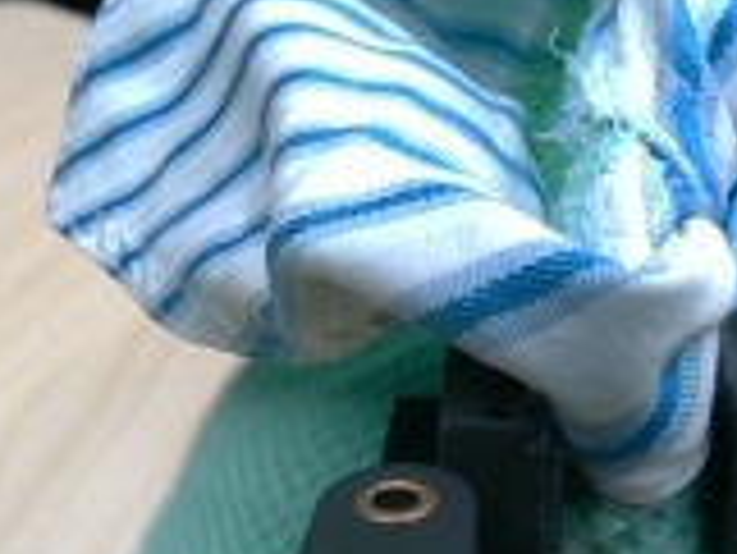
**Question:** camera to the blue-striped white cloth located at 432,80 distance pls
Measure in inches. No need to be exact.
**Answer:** 4 inches.

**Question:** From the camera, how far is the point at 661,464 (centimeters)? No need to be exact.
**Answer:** 8 centimeters.

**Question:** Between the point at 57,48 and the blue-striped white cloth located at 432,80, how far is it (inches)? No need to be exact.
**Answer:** 19 inches.

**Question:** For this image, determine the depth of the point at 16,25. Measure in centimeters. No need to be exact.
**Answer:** 56 centimeters.

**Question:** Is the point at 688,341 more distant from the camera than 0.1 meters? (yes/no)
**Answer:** No.

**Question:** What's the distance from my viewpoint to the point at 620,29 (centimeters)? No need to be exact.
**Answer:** 8 centimeters.

